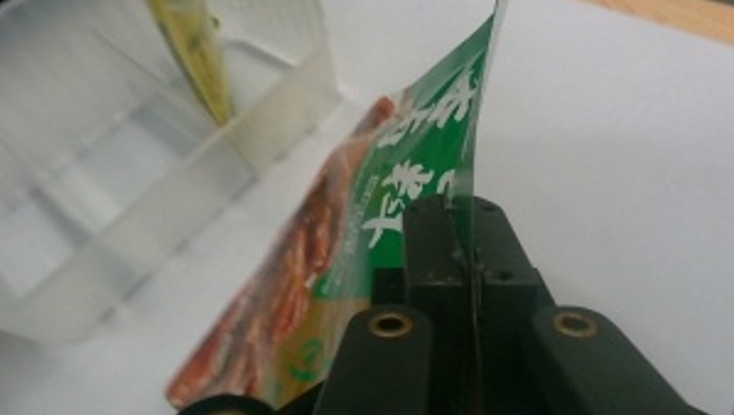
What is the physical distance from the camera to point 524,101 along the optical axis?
0.994 feet

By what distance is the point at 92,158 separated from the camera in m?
0.36

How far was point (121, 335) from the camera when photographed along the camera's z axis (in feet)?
0.91

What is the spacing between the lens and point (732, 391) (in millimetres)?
194

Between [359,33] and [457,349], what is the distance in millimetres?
327

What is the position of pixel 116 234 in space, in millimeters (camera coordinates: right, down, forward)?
(-116, 13, 255)

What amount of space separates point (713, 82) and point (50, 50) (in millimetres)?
381

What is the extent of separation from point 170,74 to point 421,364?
1.202 feet

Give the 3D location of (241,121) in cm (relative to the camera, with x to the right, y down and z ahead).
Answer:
(-6.3, -4.4, 27.5)

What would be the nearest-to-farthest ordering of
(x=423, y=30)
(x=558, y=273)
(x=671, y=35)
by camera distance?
(x=558, y=273) < (x=671, y=35) < (x=423, y=30)

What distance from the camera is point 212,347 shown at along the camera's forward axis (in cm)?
25.8

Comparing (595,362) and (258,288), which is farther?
(258,288)

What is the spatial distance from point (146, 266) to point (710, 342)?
266mm

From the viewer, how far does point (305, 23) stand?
0.32m

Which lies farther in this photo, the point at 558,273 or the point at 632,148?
the point at 632,148

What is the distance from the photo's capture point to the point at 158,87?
0.38 metres

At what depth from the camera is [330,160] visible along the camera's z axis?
0.30 m

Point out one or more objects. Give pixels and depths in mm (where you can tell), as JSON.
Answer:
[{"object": "clear bin", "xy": [114, 160]}, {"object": "snack pouch", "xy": [398, 209]}, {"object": "yellow pouch", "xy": [177, 13], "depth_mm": 231}]
